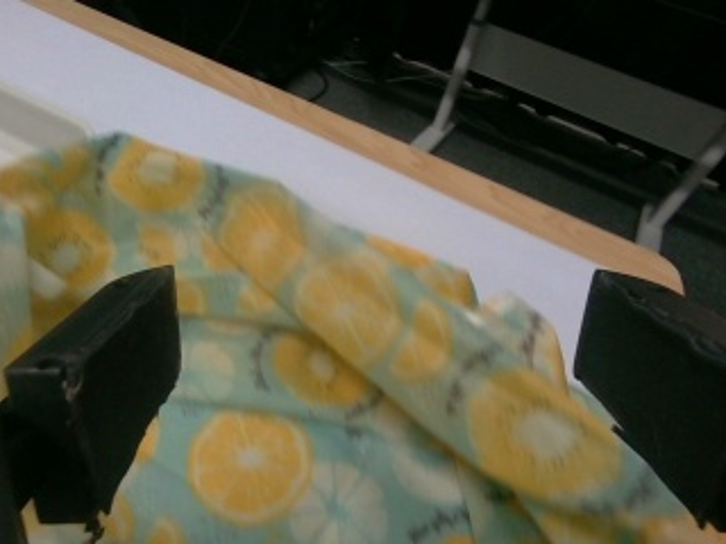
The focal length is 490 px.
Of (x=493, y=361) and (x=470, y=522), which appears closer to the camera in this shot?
(x=493, y=361)

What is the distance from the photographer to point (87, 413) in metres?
0.061

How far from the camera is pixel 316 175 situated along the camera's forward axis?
367 millimetres

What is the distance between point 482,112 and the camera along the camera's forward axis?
6.491ft

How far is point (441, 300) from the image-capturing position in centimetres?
19.5

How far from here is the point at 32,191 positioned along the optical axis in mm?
192

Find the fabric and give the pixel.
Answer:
(302, 341)

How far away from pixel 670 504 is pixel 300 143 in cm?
32.7

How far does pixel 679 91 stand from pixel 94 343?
175.2 centimetres

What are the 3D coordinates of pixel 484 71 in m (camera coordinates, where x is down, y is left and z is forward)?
(-0.651, -0.390, 1.625)

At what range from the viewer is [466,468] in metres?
0.227

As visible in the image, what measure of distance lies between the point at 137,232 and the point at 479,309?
0.552 ft

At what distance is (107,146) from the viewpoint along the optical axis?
225 millimetres

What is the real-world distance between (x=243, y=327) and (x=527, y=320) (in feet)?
0.434

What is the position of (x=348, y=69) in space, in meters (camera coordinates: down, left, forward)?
(-0.805, 0.061, 1.953)

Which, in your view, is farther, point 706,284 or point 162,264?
point 706,284

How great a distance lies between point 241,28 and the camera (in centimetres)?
163.4

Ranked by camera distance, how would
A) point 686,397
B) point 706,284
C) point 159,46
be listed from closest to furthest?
point 686,397 → point 159,46 → point 706,284
